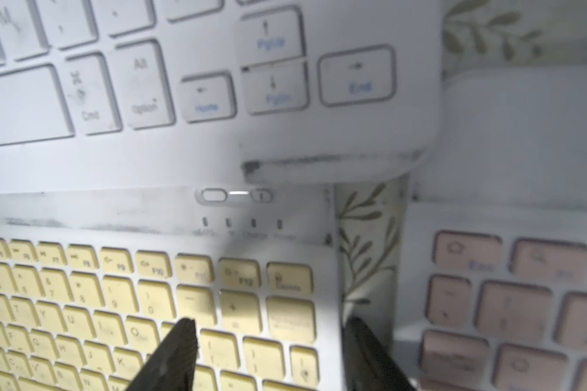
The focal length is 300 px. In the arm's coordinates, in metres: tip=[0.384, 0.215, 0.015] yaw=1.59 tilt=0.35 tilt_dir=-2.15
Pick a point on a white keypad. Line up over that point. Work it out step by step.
White keypad: at (138, 24)
Going straight down, the gripper lands at: (277, 330)
Error right in the image ≈ -0.033 m
Error up in the image ≈ 0.087 m
Image right, in the arm's axes = (cos(yaw), sin(yaw)) = (cos(1.59), sin(1.59)) = (-0.019, 1.000)
Image up, in the arm's axes = (-sin(yaw), cos(yaw)) = (-1.000, -0.019)
Move = error right · image right + error up · image up = -0.033 · (-0.019, 1.000) + 0.087 · (-1.000, -0.019) = (-0.086, -0.035) m
Target = tip + move = (0.384, 0.215) + (-0.086, -0.035) = (0.298, 0.180) m
Distance to move = √((-0.086)² + (-0.035)²) = 0.093 m
Lined up to begin with (within 0.02 m)? 0.093 ≥ 0.02, so no
